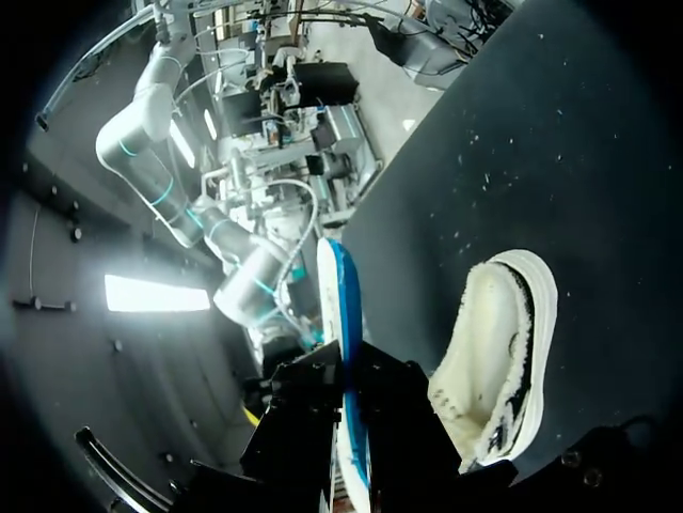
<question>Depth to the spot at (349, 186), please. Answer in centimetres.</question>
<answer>231 centimetres or so.</answer>
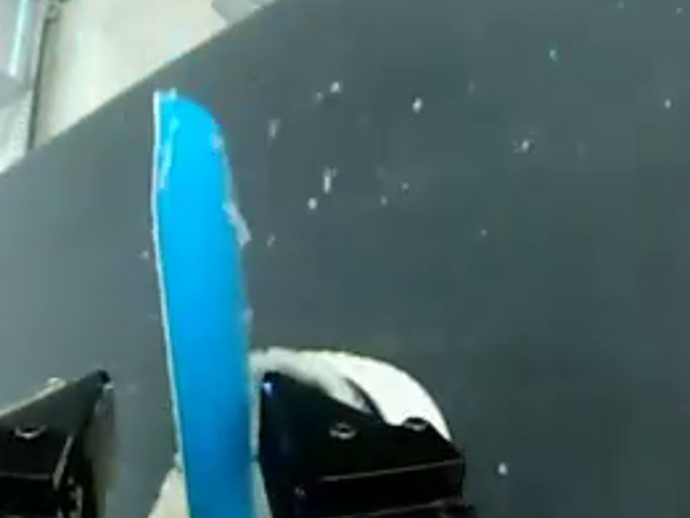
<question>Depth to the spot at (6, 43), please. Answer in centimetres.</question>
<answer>153 centimetres or so.</answer>
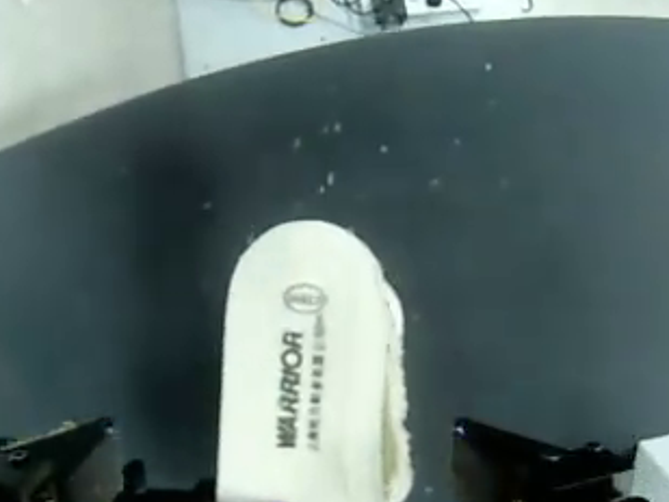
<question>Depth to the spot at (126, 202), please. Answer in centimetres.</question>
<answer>35 centimetres or so.</answer>
